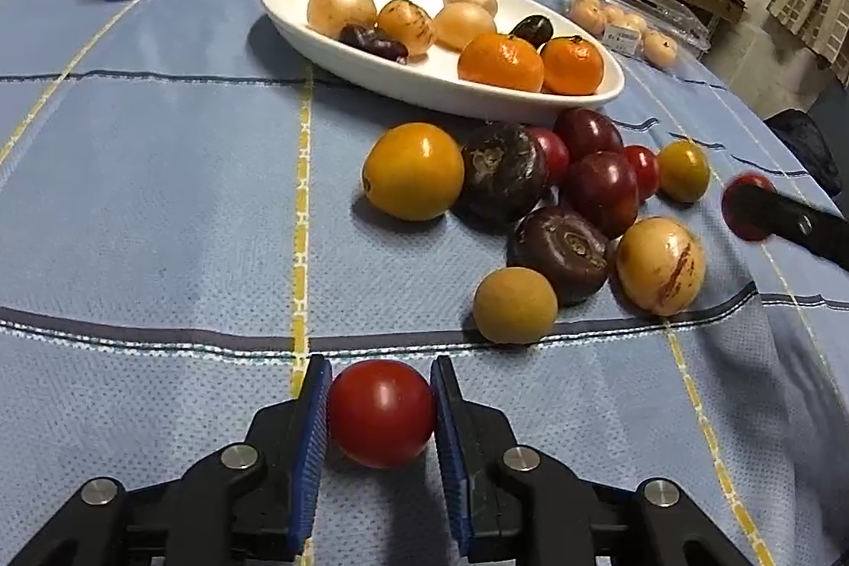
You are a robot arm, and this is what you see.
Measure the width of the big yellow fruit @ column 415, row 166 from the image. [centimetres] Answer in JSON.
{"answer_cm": 3.7}

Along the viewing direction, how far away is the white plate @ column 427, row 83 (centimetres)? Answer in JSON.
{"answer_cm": 20.9}

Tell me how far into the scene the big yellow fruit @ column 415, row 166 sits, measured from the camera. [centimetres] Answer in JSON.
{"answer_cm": 17.1}

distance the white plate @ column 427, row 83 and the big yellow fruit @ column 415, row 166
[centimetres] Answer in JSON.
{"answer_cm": 6.1}

